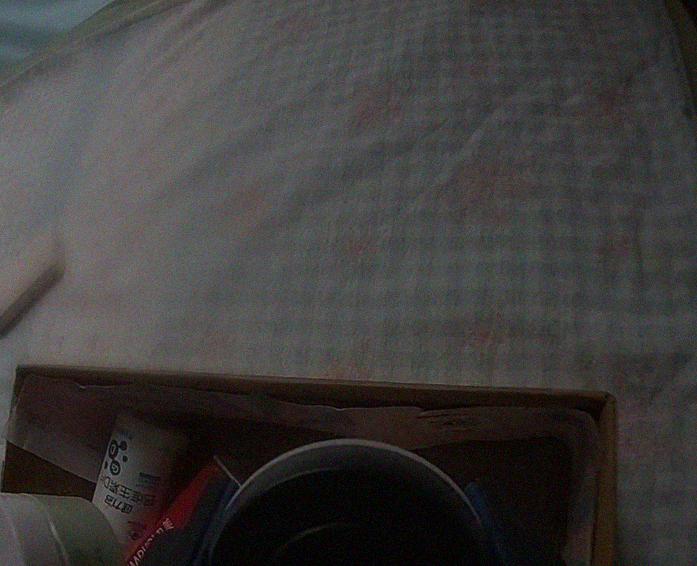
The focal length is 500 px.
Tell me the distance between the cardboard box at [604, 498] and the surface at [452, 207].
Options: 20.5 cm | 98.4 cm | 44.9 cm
20.5 cm
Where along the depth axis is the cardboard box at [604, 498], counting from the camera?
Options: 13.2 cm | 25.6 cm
13.2 cm
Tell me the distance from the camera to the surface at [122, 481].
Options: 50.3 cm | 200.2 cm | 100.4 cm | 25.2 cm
25.2 cm
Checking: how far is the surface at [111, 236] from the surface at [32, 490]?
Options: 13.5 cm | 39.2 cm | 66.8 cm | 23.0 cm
23.0 cm
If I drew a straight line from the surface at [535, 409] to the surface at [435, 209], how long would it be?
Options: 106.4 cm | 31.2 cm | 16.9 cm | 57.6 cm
16.9 cm
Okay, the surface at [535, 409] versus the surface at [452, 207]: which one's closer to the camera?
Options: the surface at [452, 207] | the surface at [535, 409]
the surface at [535, 409]
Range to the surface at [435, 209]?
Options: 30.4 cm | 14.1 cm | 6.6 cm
30.4 cm
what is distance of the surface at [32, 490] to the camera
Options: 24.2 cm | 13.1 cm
24.2 cm
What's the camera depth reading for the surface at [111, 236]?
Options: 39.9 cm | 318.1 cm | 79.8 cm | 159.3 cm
39.9 cm
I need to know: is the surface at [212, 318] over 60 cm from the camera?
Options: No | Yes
No
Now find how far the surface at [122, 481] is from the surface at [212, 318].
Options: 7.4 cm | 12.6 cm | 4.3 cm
12.6 cm
